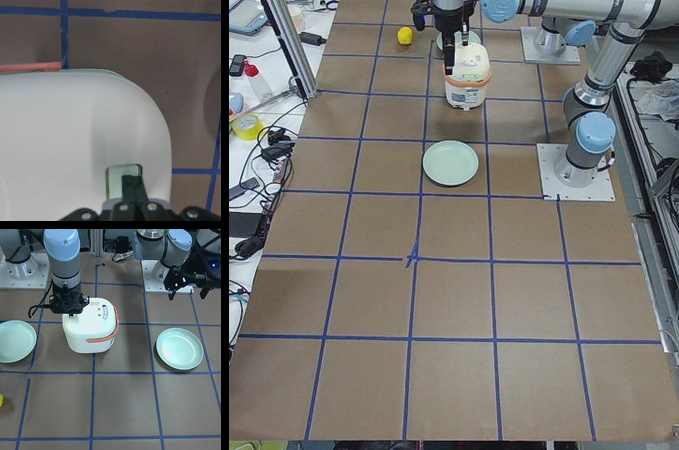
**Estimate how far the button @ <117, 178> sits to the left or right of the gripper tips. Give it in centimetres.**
1.1cm left

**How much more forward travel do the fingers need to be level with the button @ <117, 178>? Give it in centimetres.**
1.1cm

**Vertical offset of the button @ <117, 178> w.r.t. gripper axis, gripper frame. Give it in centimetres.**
0.4cm up

